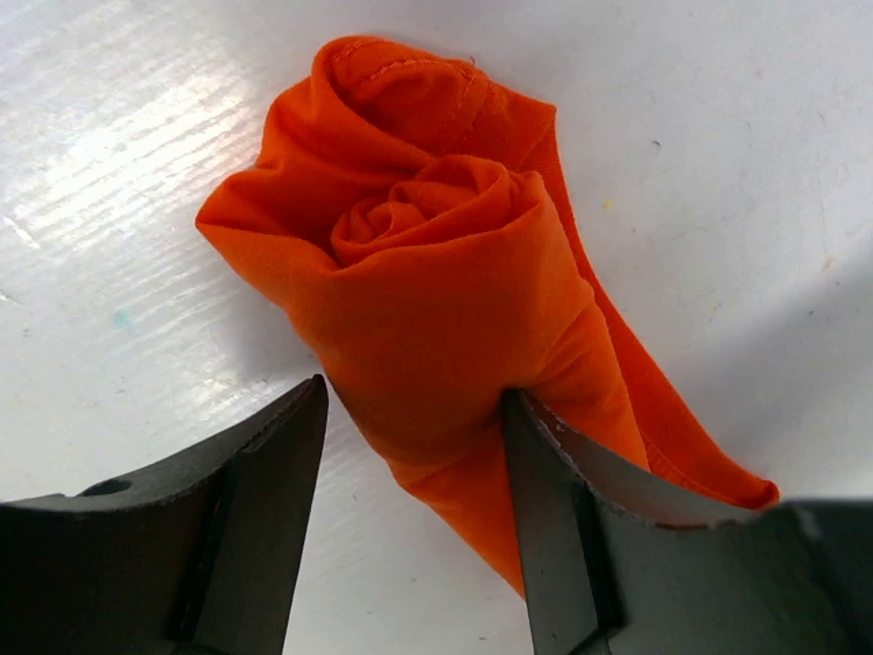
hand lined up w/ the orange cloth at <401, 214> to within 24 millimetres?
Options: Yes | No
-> No
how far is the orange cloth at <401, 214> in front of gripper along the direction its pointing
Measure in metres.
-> 0.024 metres.
